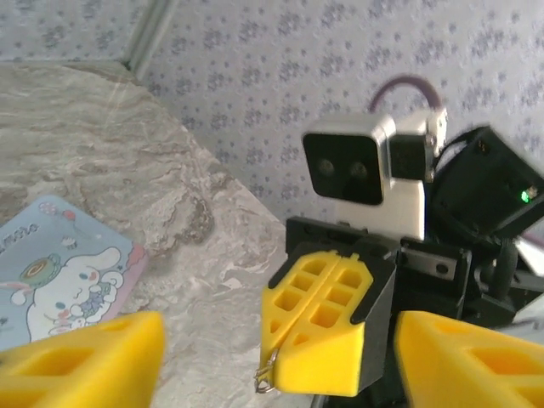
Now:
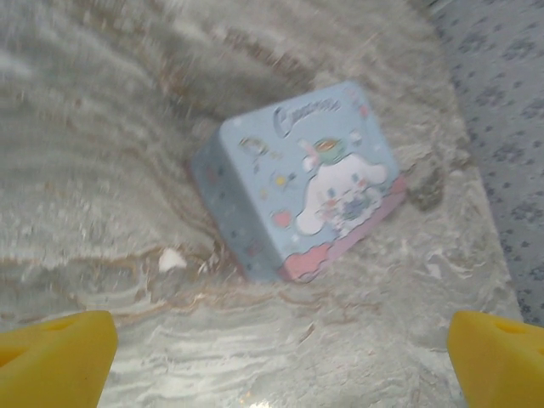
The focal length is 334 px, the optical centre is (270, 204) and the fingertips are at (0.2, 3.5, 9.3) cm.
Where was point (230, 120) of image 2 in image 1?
out of view
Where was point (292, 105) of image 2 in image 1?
out of view
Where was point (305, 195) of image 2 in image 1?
[29, 326]
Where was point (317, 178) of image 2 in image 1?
[36, 303]
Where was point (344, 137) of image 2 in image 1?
[55, 249]
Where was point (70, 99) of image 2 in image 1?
out of view
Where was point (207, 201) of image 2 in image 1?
out of view
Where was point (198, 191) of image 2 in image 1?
out of view
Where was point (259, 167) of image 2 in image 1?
out of view
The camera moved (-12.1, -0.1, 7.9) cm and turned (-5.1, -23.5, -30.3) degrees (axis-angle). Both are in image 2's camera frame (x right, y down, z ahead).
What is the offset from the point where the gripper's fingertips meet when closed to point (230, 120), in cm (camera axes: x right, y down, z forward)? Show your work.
Match in image 1: out of view, so can't triangulate
Estimated depth ≈ 23.1 cm
Right of the camera = (x - centre x) × depth / focal length = (230 - 270) × 23.1 / 334 = -2.8 cm
Down from the camera = (y - centre y) × depth / focal length = (120 - 204) × 23.1 / 334 = -5.8 cm
From the fingertips = (right, down, depth) - fingertips = (-2.8, -5.8, 23.1) - (0.2, 3.5, 9.3) = (-3.0, -9.3, 13.8) cm
Between the fingers? no
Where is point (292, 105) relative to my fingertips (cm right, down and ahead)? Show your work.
Match in image 1: out of view, so can't triangulate
Estimated depth ≈ 26.8 cm
Right of the camera = (x - centre x) × depth / focal length = (292 - 270) × 26.8 / 334 = 1.8 cm
Down from the camera = (y - centre y) × depth / focal length = (105 - 204) × 26.8 / 334 = -7.9 cm
From the fingertips = (right, down, depth) - fingertips = (1.8, -7.9, 26.8) - (0.2, 3.5, 9.3) = (1.6, -11.4, 17.5) cm
Between the fingers? no
